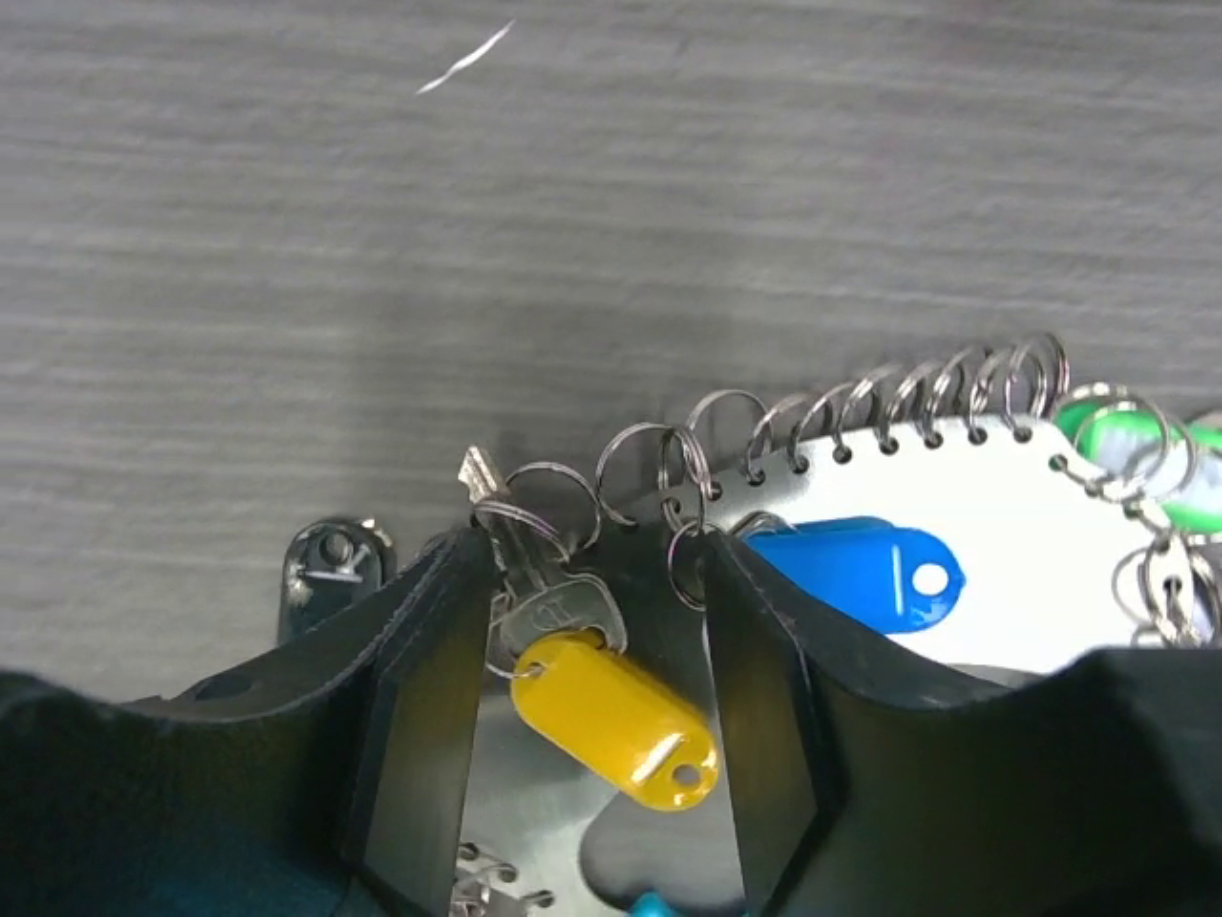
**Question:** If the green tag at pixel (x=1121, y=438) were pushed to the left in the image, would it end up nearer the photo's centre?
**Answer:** yes

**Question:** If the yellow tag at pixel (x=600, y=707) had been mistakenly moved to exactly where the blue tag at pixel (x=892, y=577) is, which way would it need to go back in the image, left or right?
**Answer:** left

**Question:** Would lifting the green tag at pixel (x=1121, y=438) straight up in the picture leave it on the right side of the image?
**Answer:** yes

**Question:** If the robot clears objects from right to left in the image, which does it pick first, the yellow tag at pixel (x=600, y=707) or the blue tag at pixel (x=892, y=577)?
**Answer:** the blue tag

